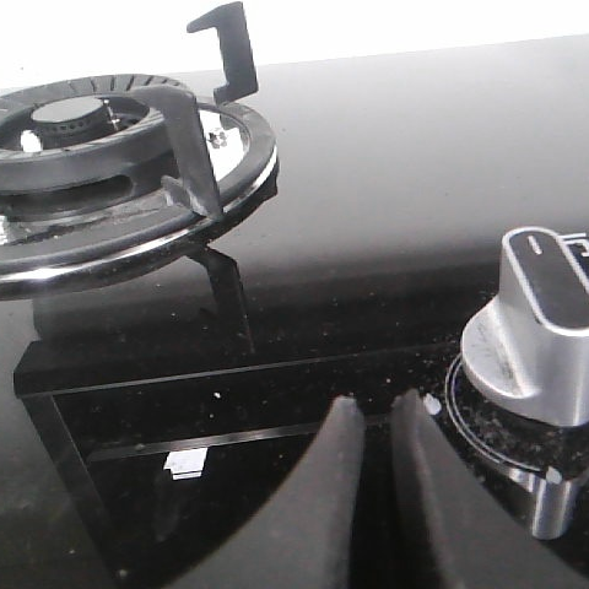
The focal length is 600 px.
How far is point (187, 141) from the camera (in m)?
0.23
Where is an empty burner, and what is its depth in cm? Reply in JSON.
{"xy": [93, 160], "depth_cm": 25.7}
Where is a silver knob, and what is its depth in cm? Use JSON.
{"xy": [547, 331], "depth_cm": 13.2}
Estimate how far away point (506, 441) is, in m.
0.15
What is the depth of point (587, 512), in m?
0.14
